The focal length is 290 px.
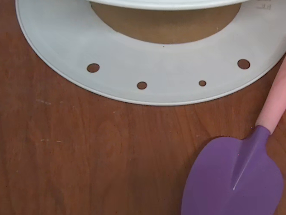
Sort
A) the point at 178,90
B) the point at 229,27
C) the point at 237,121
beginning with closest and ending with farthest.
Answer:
the point at 237,121
the point at 178,90
the point at 229,27

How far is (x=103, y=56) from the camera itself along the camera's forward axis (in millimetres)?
288

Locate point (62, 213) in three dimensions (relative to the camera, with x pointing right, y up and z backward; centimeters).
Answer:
(-5.2, -6.9, -22.3)

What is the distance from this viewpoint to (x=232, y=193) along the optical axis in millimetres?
204

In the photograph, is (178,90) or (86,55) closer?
(178,90)

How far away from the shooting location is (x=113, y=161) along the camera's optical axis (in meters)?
0.237

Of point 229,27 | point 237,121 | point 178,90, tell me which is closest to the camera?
point 237,121

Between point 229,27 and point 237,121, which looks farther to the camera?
point 229,27

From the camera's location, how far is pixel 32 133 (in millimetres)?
260

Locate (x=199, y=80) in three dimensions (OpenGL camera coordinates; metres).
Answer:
(0.053, 0.024, -0.263)

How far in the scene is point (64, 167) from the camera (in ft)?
0.790

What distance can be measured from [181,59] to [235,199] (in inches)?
5.29

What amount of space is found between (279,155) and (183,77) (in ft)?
0.356

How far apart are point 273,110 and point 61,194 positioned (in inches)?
6.79

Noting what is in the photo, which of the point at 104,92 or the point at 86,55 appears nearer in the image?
the point at 104,92

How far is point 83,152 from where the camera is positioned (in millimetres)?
245

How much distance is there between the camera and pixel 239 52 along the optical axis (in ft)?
0.898

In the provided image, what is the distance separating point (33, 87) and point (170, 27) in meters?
0.126

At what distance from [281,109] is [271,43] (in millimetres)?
82

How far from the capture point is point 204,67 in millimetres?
269

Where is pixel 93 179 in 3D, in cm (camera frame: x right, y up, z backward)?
(-3.3, -5.0, -23.2)

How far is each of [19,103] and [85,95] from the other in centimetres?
5.1

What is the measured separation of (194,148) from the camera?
0.233m
